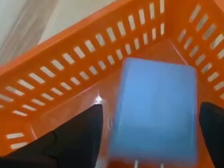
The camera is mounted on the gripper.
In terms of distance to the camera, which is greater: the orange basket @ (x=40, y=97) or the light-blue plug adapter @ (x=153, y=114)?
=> orange basket
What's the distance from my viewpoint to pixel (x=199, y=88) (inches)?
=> 5.7
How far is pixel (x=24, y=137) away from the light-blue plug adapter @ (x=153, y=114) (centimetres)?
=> 9.0
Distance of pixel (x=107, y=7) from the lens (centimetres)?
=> 10.9
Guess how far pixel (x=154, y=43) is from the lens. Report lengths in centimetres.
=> 15.6
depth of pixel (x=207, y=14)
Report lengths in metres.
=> 0.108
